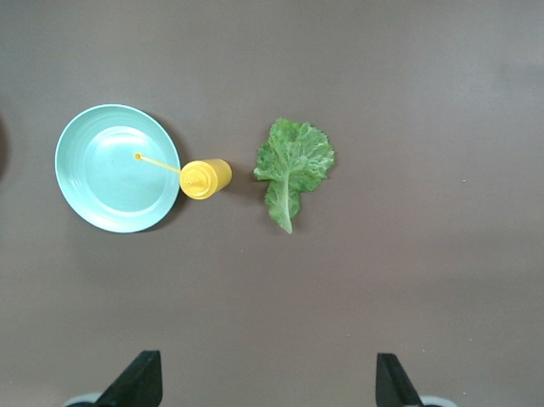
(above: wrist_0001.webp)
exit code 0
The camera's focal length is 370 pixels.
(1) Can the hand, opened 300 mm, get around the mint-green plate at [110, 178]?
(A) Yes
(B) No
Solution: A
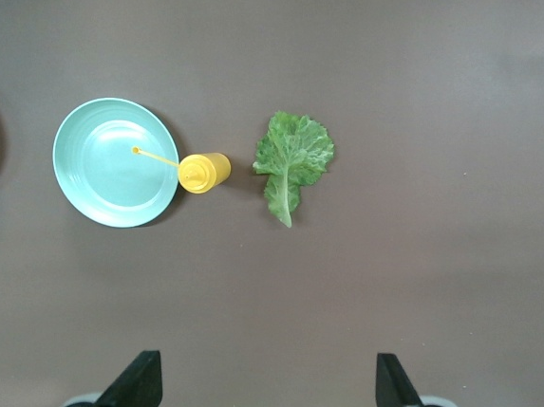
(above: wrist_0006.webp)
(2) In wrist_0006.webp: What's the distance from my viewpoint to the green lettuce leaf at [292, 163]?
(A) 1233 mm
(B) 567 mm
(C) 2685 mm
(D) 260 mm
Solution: B
